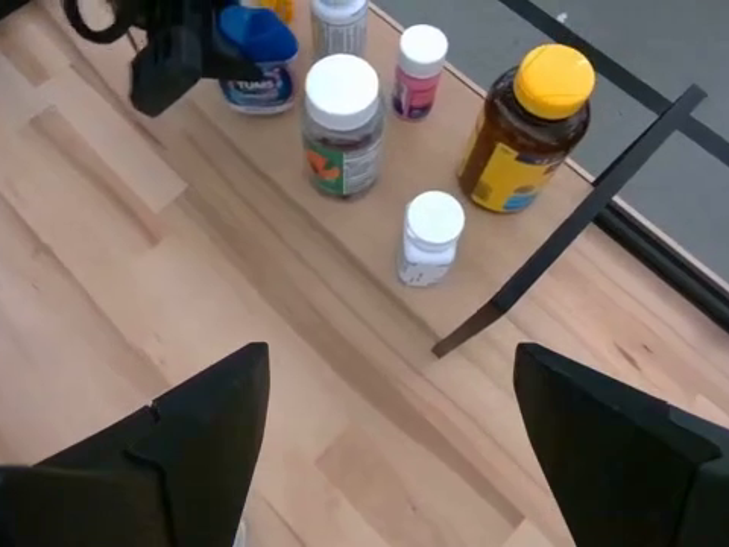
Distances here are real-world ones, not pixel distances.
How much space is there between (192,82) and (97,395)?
0.279m

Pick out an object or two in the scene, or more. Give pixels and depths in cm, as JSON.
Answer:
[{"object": "shelf", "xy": [508, 289], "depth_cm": 26.1}]

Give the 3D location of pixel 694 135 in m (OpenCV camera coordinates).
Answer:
(0.988, -0.411, 1.498)

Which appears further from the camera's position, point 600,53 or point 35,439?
point 600,53

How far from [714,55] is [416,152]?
1.671 m

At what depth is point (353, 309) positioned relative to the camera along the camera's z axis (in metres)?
0.449

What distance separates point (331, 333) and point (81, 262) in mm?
245

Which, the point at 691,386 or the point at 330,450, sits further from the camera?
the point at 691,386

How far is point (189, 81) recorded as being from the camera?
30.2cm

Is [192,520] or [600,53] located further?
[600,53]

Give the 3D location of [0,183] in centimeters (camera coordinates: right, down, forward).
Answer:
(-36.1, -9.0, 47.7)

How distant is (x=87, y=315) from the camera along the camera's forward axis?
43.9 centimetres

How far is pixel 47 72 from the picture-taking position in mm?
519

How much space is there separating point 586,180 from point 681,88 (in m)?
1.410

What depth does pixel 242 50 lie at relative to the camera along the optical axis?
0.368 meters

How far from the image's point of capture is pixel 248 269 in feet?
1.500

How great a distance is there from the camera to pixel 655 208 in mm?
1415

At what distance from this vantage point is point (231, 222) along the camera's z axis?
1.547ft
